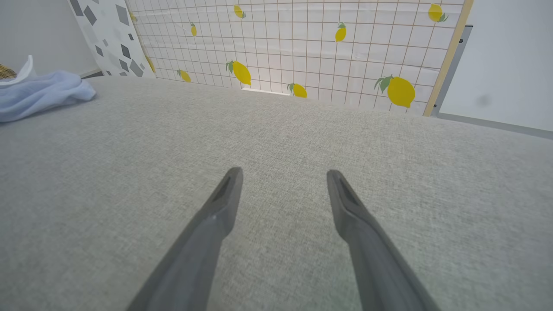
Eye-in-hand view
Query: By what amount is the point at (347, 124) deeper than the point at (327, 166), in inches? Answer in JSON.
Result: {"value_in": 1.9}
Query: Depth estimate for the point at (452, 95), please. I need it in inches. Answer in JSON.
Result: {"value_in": 30.1}
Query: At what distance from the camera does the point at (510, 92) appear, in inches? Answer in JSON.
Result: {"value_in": 26.8}
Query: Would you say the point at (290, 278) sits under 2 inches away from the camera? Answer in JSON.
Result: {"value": false}
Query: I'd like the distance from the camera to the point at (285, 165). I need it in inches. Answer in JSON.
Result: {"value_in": 6.6}
